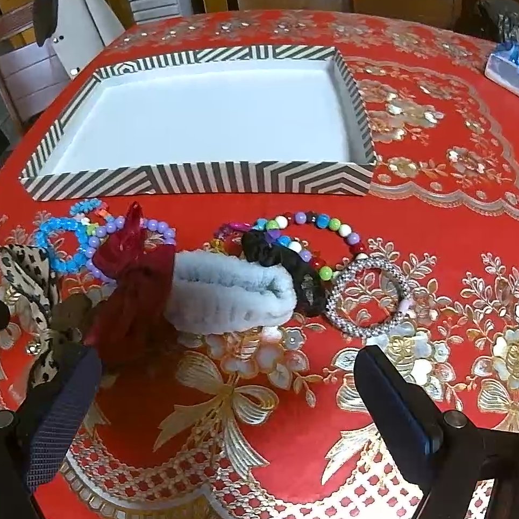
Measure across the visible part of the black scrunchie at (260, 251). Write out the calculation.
True size: about 6.3 cm
Edges: (247, 231), (324, 307)
Apparent size = sqrt((324 - 247)^2 + (307 - 231)^2) = 108 px
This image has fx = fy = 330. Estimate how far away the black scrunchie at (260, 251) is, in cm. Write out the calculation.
Depth = focal length * true size / apparent size = 330 * 6.3 / 108 = 19.2 cm
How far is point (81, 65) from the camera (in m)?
0.80
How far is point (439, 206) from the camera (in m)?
0.24
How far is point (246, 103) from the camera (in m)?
0.34
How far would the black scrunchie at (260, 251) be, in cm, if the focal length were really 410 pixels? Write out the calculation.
Depth = focal length * true size / apparent size = 410 * 6.3 / 108 = 23.9 cm
